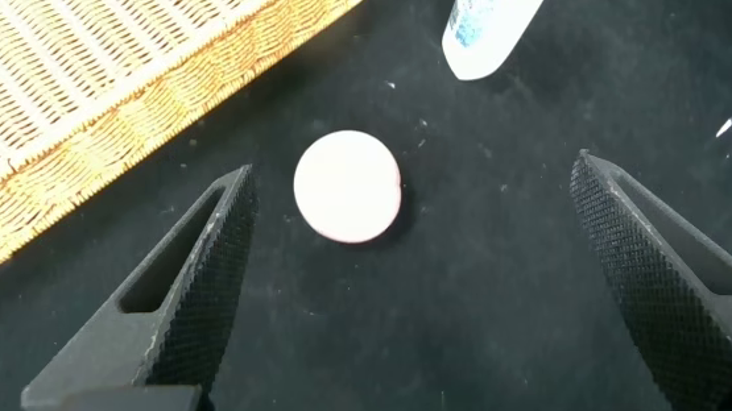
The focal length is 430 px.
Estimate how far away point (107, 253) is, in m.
0.27
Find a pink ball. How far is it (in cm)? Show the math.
Location: (348, 191)
Edge pixels: (347, 131), (347, 243)
Span in the image = 243 − 131 = 112 px
Actual span ≈ 6.7 cm
Distance from the camera = focal length × actual span ÷ span in the image = 430 × 6.7 ÷ 112 = 25.7 cm
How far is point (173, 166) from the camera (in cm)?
28.6
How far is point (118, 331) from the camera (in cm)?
6.8
